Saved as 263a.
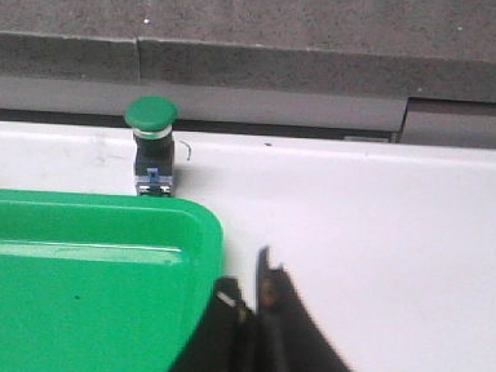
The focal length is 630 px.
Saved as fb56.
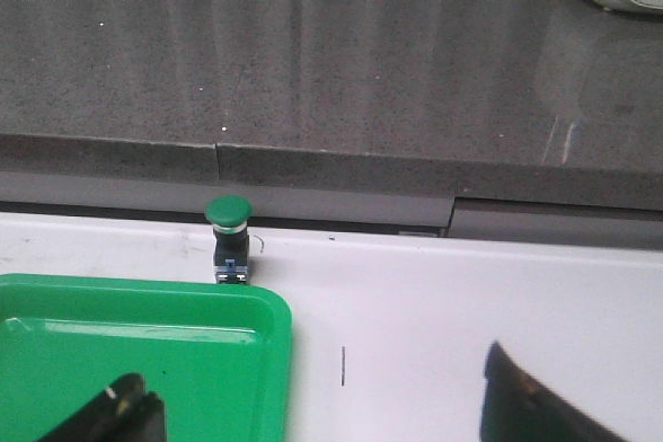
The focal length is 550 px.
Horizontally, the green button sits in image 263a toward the left.
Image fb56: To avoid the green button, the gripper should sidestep right.
